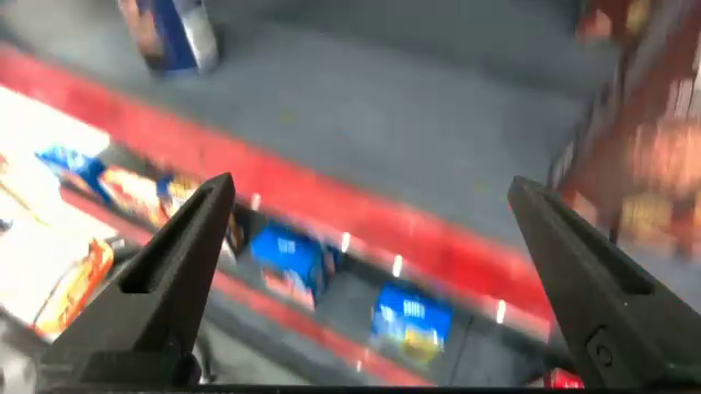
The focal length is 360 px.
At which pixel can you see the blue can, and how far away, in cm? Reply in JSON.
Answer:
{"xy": [170, 32], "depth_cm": 26.1}

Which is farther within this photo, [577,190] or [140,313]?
[577,190]

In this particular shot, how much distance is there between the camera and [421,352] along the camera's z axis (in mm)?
489

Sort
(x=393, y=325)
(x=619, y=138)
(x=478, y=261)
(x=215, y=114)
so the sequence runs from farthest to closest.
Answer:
(x=393, y=325), (x=215, y=114), (x=478, y=261), (x=619, y=138)

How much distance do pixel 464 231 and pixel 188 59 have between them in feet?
0.81

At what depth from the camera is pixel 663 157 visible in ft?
0.51

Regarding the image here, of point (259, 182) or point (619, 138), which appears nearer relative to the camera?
point (619, 138)

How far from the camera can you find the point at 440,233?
21.2 cm

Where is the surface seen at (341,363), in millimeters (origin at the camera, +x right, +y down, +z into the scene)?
(-12, 273, 583)

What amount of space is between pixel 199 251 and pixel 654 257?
0.23 m

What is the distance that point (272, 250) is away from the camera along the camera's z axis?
496 mm

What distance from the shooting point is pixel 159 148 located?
29.2 centimetres

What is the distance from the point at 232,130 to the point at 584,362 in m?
0.23

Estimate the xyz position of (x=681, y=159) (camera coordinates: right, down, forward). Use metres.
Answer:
(0.144, -0.016, 0.154)

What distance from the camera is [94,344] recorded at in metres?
0.06

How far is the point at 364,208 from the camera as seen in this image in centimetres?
22.8

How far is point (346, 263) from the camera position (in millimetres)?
598

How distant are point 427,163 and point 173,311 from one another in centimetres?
18.5
